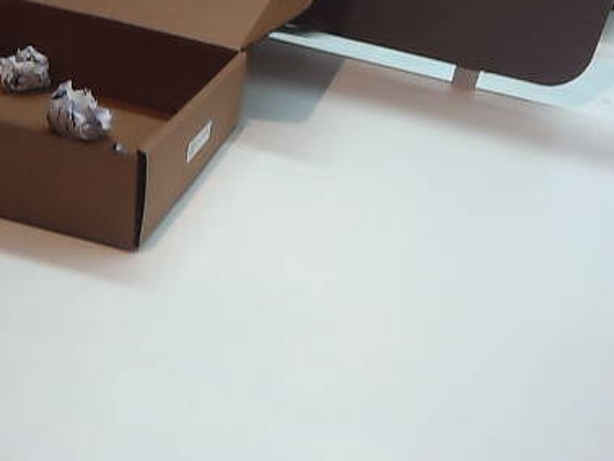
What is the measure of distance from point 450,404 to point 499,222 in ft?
0.615

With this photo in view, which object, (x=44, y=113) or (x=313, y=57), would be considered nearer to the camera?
(x=44, y=113)

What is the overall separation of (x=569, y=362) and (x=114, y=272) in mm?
240

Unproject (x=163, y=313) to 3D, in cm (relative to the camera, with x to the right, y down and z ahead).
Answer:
(-7.1, 4.1, 36.5)

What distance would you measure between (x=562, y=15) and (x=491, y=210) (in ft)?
0.789

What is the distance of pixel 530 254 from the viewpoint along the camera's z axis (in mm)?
469

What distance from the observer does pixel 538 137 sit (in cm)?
63.4

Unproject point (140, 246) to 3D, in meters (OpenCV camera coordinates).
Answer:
(-0.092, 0.009, 0.408)

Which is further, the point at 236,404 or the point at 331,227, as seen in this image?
the point at 331,227

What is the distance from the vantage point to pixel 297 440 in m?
0.311

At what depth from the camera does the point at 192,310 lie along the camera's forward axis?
37.1 centimetres

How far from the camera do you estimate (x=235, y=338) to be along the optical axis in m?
0.358

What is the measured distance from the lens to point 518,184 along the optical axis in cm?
55.2

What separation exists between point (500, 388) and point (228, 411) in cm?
13.4

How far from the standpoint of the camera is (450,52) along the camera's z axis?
0.692 m

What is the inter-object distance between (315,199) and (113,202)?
14.5cm

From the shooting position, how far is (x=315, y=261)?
0.424 m

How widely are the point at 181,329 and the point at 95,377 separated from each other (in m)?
0.050

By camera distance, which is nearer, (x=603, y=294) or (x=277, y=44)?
(x=603, y=294)

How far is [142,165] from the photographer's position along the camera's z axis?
1.228 feet

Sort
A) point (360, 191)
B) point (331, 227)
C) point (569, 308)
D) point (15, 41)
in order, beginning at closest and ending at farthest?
point (569, 308) < point (331, 227) < point (360, 191) < point (15, 41)

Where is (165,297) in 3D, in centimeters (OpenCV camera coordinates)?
(-7.2, 3.4, 37.5)

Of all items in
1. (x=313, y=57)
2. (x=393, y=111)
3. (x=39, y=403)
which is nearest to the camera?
(x=39, y=403)
